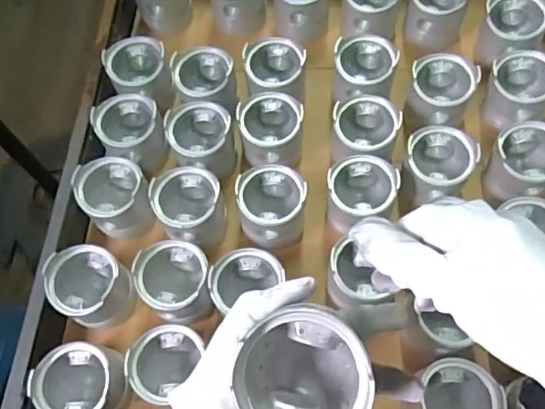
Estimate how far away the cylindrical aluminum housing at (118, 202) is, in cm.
70.6
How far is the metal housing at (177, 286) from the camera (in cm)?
66.0
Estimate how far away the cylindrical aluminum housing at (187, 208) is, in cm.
70.6
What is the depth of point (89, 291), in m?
0.621
